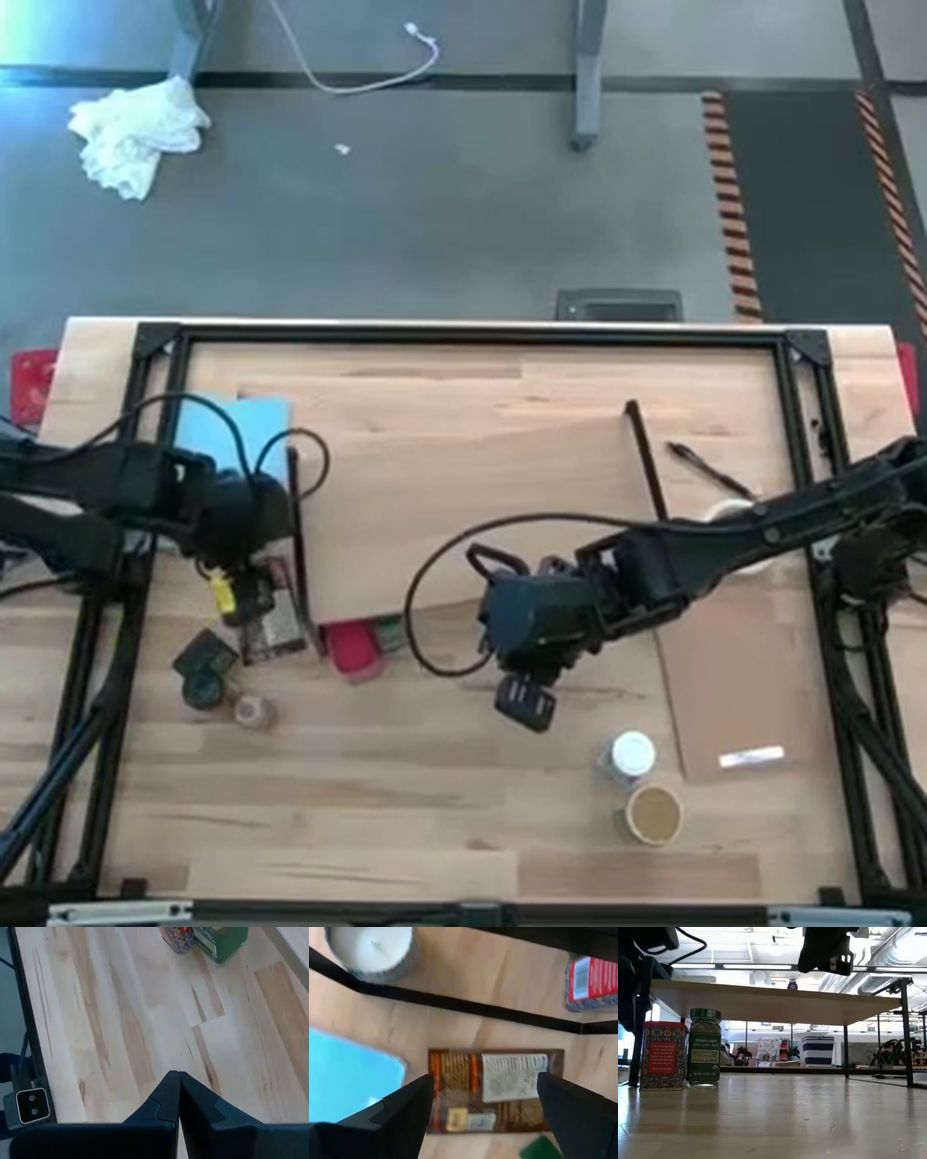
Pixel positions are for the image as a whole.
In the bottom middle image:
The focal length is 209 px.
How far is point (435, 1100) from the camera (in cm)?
17.1
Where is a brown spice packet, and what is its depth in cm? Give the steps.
Location: (494, 1087)
Endpoints: (495, 1049), (495, 1132)
Apparent span = 1132 - 1049 = 83 px
Physical span ~ 7.3 cm
Depth = focal length * physical span / apparent span = 209 * 7.3 / 83 = 18.4 cm
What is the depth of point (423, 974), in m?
0.157
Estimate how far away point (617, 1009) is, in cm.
17.1
